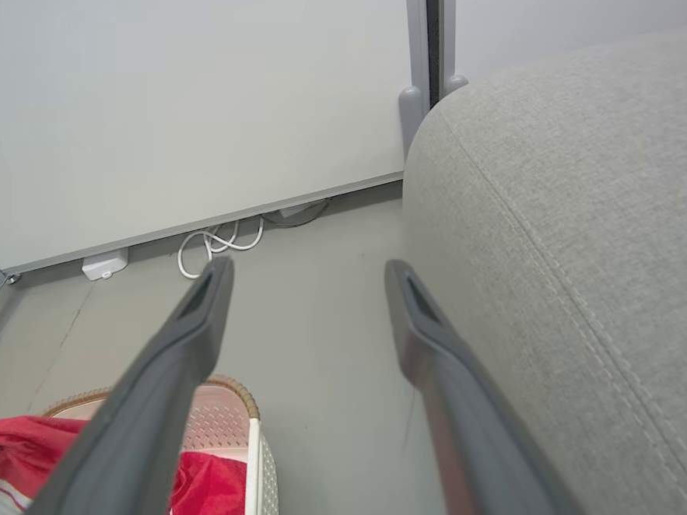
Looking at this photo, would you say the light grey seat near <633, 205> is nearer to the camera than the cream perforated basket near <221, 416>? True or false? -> True
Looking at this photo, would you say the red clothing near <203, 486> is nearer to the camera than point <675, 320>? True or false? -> False
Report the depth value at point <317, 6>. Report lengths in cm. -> About 54.9 centimeters
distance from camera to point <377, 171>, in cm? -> About 75.7 centimeters
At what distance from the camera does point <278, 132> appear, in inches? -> About 26.4 inches
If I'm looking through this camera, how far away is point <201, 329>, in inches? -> About 3.1 inches
